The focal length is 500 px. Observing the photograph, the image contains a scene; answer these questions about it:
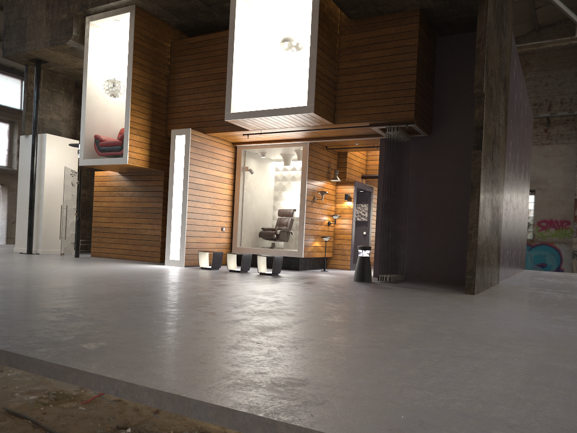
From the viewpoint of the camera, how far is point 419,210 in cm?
1046

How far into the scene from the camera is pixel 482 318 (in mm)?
5431

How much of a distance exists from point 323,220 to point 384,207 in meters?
3.08

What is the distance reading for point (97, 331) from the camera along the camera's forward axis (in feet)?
12.2

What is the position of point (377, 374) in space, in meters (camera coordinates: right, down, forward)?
(0.52, 0.77, 2.90)

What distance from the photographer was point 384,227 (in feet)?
31.6

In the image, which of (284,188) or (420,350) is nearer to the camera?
(420,350)

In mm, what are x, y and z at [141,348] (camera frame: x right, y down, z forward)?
(-959, 696, 3260)

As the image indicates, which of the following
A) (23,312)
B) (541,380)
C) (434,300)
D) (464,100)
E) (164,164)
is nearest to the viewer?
(541,380)

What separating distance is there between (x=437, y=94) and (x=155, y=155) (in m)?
6.47

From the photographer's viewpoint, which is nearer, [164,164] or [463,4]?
[463,4]

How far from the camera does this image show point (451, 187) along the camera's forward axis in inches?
400

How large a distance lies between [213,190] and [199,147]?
1.09m

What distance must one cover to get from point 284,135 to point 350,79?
2.09 metres

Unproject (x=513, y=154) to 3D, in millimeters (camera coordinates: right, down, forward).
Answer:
(5766, -2225, 12815)

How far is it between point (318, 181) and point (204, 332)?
8643mm

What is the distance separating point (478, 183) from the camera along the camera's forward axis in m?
8.02

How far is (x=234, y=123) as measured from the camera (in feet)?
33.8

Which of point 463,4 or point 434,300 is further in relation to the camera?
point 463,4

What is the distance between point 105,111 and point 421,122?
7584 mm

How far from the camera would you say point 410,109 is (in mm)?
9174

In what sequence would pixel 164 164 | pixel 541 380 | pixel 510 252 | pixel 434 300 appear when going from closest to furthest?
pixel 541 380 → pixel 434 300 → pixel 164 164 → pixel 510 252

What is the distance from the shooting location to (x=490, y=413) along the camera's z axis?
2318 mm
